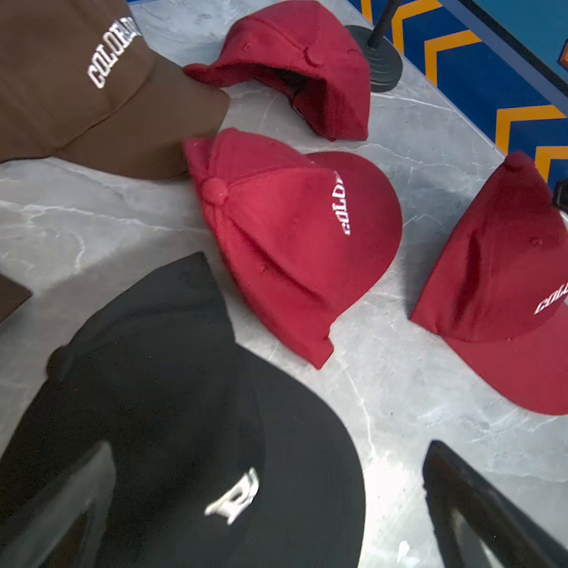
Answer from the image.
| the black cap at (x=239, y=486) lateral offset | left by 1.8 cm |
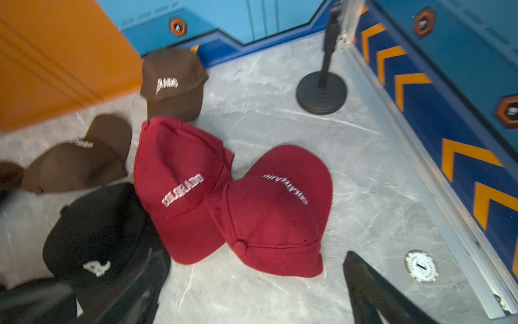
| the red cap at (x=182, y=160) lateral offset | left by 12.7 cm |
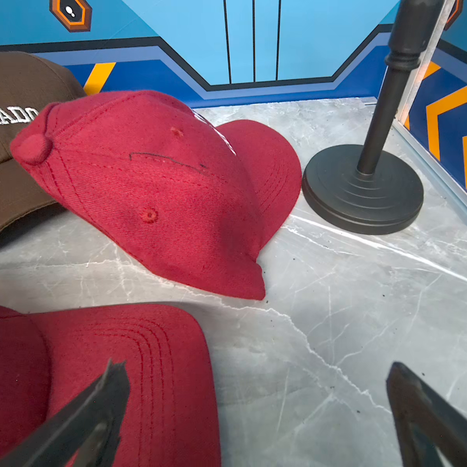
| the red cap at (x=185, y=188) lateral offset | left by 4.1 cm |
